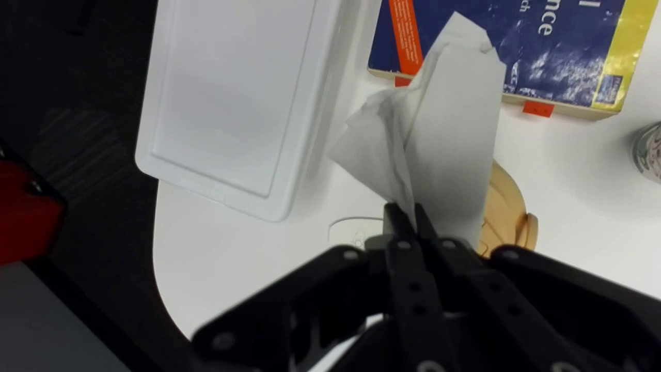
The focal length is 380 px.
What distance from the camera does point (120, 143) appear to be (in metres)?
1.618

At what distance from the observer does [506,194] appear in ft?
0.722

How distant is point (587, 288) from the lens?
0.104 meters

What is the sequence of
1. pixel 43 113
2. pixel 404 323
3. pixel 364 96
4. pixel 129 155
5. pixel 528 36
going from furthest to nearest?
1. pixel 43 113
2. pixel 129 155
3. pixel 364 96
4. pixel 528 36
5. pixel 404 323

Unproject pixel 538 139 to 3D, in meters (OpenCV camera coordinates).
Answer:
(0.217, -0.050, 0.403)

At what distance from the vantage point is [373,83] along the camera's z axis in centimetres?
45.3

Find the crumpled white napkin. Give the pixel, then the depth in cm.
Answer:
[454, 124], 16.3 cm

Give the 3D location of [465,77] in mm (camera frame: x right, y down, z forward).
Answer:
(57, -47, 164)

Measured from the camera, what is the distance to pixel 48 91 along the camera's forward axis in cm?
170.7

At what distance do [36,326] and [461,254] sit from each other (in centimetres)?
204.2

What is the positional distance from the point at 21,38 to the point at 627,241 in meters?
2.277

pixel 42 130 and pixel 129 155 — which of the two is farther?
pixel 42 130

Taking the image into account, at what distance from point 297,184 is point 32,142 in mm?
1990

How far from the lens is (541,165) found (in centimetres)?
40.5

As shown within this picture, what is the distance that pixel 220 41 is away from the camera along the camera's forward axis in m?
0.384

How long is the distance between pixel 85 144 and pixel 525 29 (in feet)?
6.045

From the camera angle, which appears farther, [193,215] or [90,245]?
[90,245]

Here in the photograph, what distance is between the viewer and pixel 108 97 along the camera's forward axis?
1.600m
